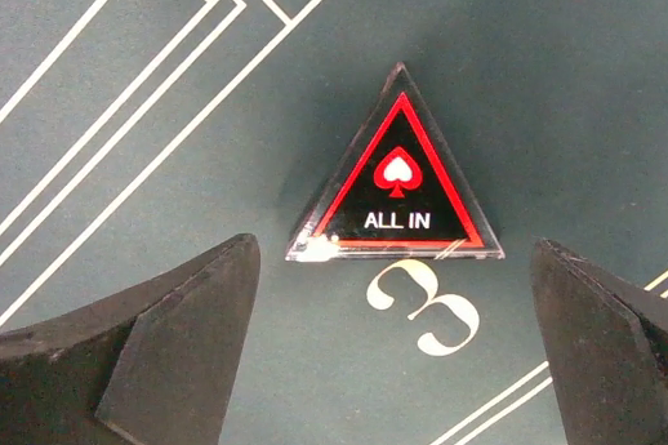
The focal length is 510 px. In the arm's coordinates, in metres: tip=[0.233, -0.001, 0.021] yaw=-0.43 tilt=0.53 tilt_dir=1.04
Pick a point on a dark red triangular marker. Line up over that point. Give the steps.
Dark red triangular marker: at (397, 199)
Where the gripper would land: (392, 229)
Offset right in the image ≈ 0.001 m
Offset up in the image ≈ 0.010 m
Image right, in the arm's axes = (cos(yaw), sin(yaw)) = (cos(-0.43), sin(-0.43)) = (0.909, -0.417)
Image up, in the arm's axes = (-sin(yaw), cos(yaw)) = (0.417, 0.909)
Move = offset right × image right + offset up × image up = 0.001 × (0.909, -0.417) + 0.010 × (0.417, 0.909) = (0.005, 0.009) m
Target = tip + move = (0.233, -0.001) + (0.005, 0.009) = (0.238, 0.008) m
Length of the move = √(0.005² + 0.009²) = 0.010 m
Lined up before moving (within 0.02 m)? 0.010 < 0.02, so yes
